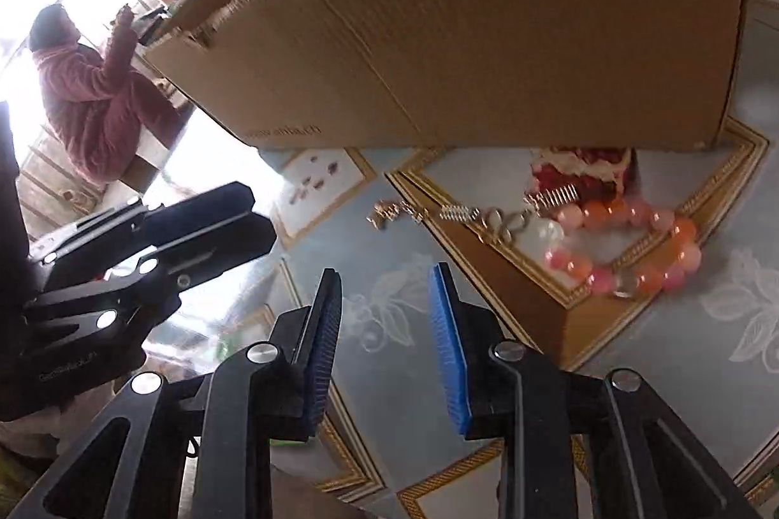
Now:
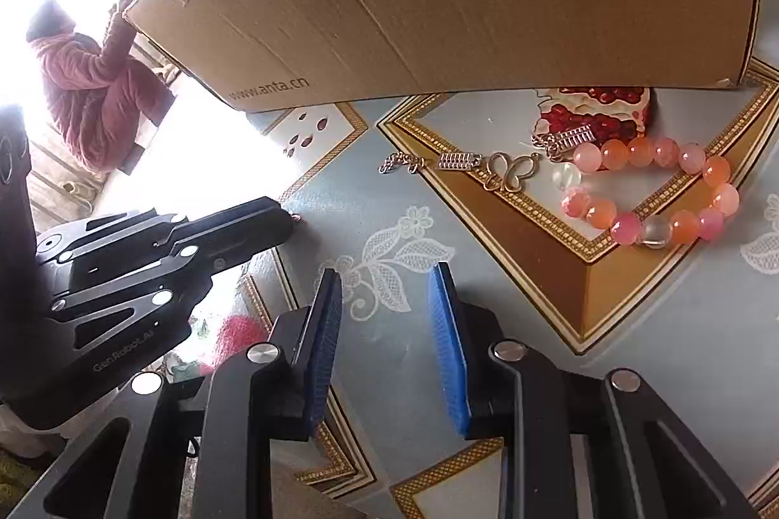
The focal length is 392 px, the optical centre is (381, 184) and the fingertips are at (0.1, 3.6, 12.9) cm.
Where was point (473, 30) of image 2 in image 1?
[474, 97]
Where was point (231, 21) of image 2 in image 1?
[248, 72]
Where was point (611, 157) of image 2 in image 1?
[591, 217]
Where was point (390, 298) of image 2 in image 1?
[397, 333]
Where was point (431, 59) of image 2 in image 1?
[435, 118]
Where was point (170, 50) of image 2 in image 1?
[187, 89]
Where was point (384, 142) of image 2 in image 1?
[391, 191]
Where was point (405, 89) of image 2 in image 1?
[410, 141]
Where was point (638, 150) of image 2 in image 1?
[615, 211]
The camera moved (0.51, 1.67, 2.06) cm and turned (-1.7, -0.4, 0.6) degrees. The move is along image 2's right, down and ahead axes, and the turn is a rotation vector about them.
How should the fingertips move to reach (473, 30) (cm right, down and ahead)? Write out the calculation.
Same point in image 1: (474, 97)
Lens distortion: too large to triangulate
Estimated depth ≈ 13.5 cm
Right of the camera ≈ 3.4 cm
Down from the camera ≈ -5.7 cm
From the fingertips = (right, down, depth) - fingertips = (3.4, -5.7, 13.5) - (0.1, 3.6, 12.9) = (3.3, -9.3, 0.6) cm
If I closed now, would that point be between the fingertips? no
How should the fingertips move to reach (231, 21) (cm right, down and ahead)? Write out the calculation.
Same point in image 1: (248, 72)
Lens distortion: too large to triangulate
Estimated depth ≈ 17.1 cm
Right of the camera ≈ -7.4 cm
Down from the camera ≈ -8.0 cm
From the fingertips = (right, down, depth) - fingertips = (-7.4, -8.0, 17.1) - (0.1, 3.6, 12.9) = (-7.5, -11.6, 4.2) cm
If I closed now, would that point be between the fingertips? no
